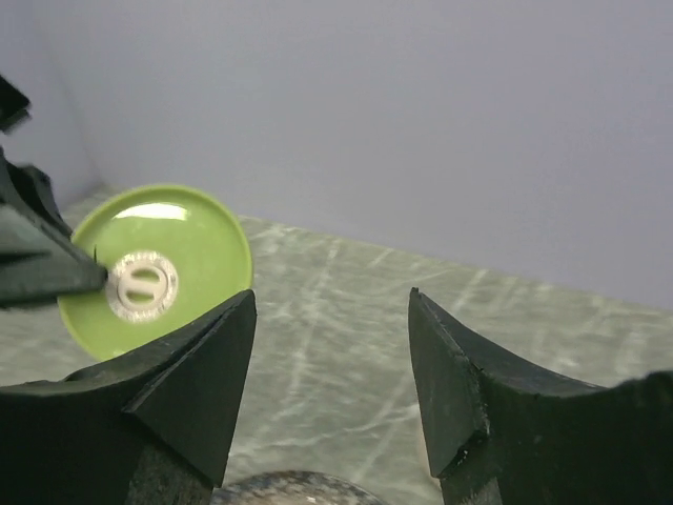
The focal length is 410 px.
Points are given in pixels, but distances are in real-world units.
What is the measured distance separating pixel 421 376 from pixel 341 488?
31.3 cm

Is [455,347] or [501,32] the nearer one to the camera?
[455,347]

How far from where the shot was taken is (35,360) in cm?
51.7

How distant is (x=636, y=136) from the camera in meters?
0.468

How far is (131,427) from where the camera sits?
66mm

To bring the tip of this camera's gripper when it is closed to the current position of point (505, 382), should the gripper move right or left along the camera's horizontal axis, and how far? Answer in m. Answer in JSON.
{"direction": "right", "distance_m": 0.032}

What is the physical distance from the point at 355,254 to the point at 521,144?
29.4cm

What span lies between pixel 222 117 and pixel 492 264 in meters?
0.493

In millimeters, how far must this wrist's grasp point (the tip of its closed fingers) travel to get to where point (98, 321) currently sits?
166

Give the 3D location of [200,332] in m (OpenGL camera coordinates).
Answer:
(-0.036, -0.020, -0.102)

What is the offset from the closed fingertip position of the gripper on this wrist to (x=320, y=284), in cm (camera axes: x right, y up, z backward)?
(-3.1, -3.3, -47.1)

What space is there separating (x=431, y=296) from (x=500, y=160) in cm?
20.8

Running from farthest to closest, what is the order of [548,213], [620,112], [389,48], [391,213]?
[391,213] → [548,213] → [389,48] → [620,112]

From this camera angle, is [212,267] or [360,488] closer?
[212,267]

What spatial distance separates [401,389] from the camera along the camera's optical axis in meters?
0.477

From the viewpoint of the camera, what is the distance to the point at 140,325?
24.3cm

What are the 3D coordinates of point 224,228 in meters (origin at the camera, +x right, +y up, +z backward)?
(-0.076, 0.014, -0.262)

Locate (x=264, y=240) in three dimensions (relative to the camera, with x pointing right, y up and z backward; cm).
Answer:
(-13.7, 1.7, -71.2)

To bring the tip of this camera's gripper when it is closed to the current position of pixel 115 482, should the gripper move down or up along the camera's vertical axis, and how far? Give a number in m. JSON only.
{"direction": "down", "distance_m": 0.019}

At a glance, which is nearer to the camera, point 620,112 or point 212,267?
point 212,267

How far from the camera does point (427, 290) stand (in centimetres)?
60.7

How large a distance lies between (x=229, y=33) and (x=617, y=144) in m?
0.531

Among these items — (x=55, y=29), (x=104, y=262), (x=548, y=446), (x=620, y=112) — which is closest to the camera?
(x=548, y=446)

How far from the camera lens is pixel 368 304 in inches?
23.08

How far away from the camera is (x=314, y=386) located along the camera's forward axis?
0.483 m

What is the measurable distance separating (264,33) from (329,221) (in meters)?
0.301

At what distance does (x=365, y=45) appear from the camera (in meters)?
0.526
